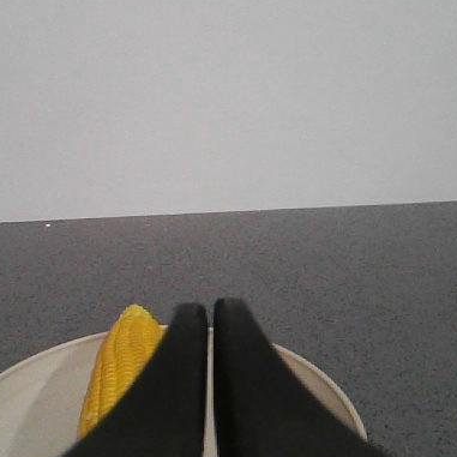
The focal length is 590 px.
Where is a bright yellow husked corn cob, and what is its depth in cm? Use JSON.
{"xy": [121, 362], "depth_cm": 28.4}
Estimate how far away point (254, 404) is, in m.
0.076
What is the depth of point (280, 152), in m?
0.674
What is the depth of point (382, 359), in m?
0.379
